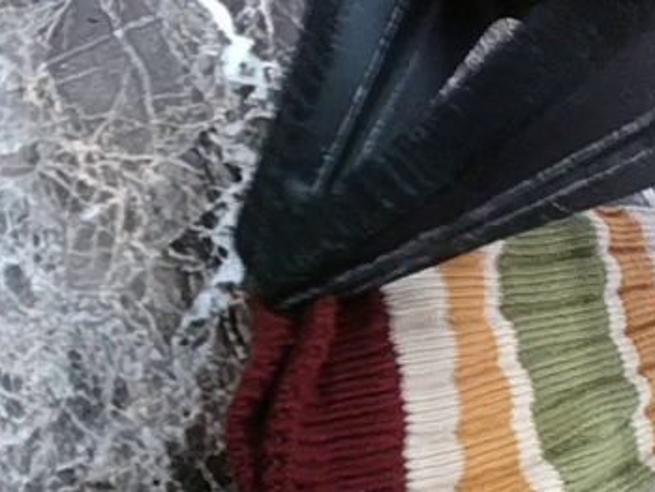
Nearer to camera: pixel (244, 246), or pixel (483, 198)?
Pixel (483, 198)

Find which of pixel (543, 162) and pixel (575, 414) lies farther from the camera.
Pixel (575, 414)

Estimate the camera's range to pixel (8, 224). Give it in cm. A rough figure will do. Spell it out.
Ten centimetres

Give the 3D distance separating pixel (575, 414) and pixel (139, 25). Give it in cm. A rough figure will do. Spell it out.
Thirteen centimetres

